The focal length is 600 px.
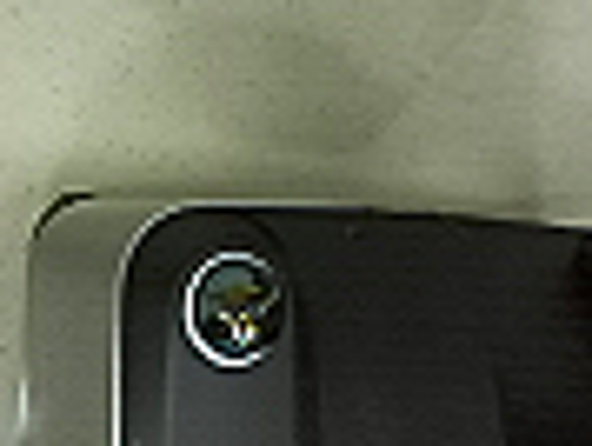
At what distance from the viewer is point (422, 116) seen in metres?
0.785

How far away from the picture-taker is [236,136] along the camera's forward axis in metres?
0.640

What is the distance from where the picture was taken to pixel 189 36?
627 millimetres

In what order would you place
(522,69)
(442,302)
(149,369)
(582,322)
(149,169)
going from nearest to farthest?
(149,369), (442,302), (582,322), (149,169), (522,69)

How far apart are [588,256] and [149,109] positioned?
411mm

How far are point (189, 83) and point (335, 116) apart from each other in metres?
0.182

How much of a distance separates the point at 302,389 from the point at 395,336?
2.59 inches

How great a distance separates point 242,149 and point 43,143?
205 millimetres

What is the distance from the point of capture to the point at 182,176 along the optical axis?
0.601m

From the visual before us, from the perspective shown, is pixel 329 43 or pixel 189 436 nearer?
pixel 189 436

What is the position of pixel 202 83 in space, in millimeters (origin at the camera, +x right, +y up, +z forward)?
(-98, 147, 627)

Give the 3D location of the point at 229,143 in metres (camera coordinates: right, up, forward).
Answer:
(-0.071, 0.084, 0.634)

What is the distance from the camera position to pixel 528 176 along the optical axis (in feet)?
2.874

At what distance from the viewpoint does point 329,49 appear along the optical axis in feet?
2.361

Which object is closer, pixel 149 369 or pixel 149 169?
pixel 149 369

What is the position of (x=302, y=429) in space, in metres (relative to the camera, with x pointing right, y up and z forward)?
(0.003, -0.102, 0.303)

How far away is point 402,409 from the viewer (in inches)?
13.15

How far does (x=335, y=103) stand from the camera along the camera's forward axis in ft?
2.344

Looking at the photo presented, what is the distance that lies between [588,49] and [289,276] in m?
0.854

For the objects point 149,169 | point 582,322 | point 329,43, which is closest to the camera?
point 582,322

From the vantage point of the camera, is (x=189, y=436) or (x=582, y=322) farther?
(x=582, y=322)

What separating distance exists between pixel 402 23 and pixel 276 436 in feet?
2.043

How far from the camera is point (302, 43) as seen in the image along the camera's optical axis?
70.0cm
